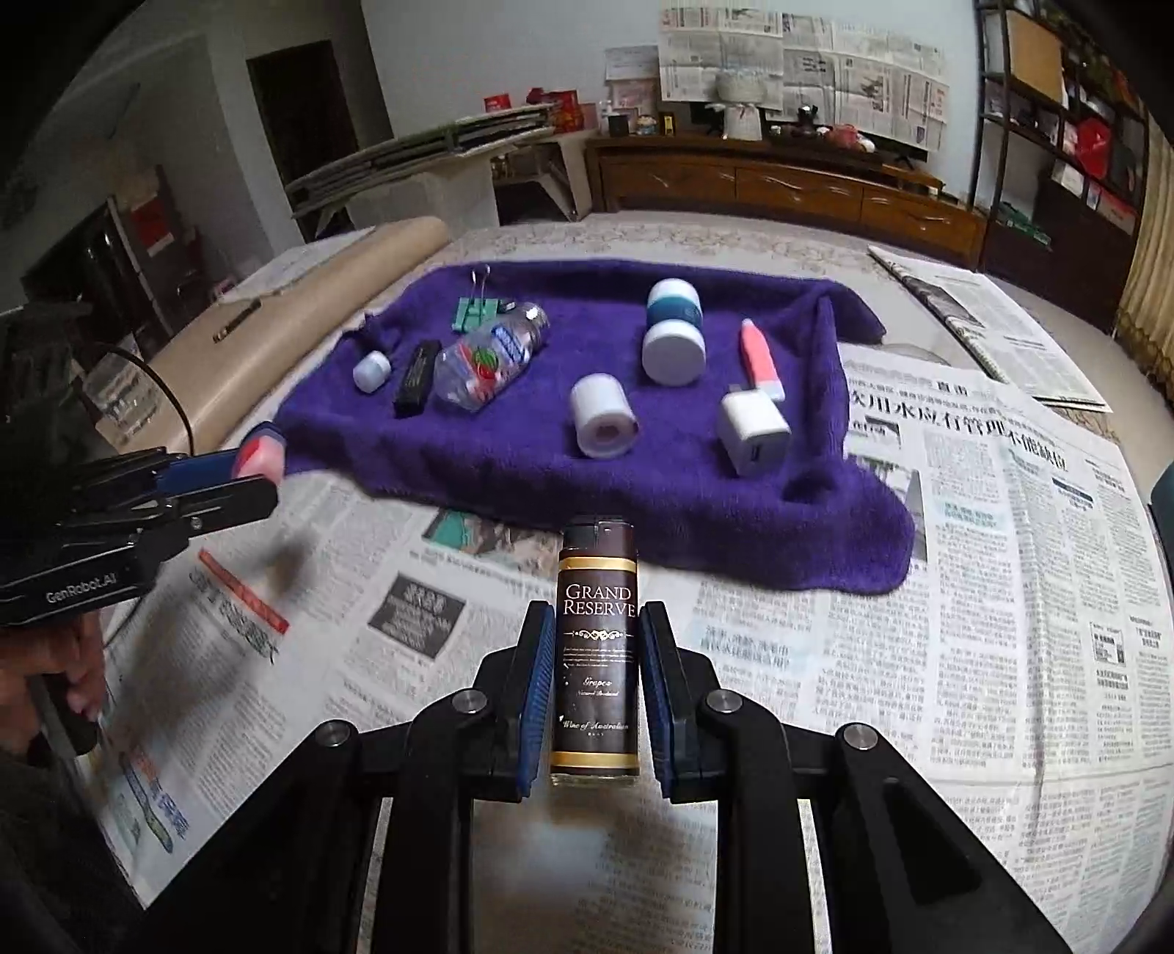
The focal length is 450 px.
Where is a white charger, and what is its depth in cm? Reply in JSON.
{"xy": [752, 428], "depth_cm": 18.6}
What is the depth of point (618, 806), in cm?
12.8
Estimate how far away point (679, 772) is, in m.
0.061
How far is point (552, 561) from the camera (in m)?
0.193
